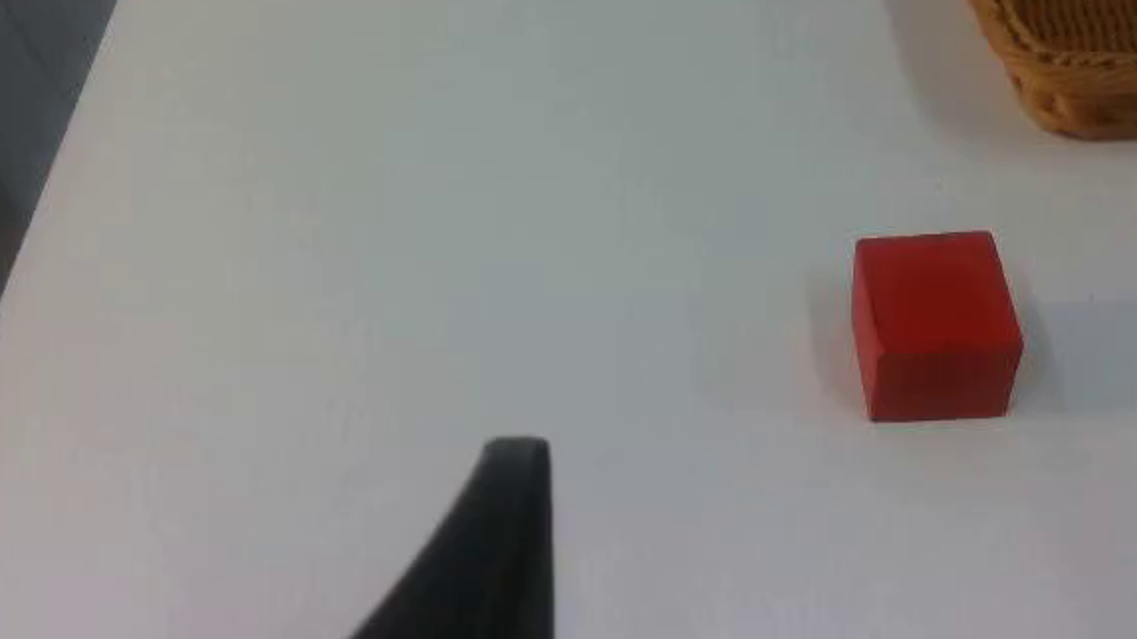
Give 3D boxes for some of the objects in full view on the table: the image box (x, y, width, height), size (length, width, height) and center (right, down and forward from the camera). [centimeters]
- red cube: [851, 232, 173, 189], [5.0, 4.9, 5.1], [12.9, 0.5, 44.4] cm

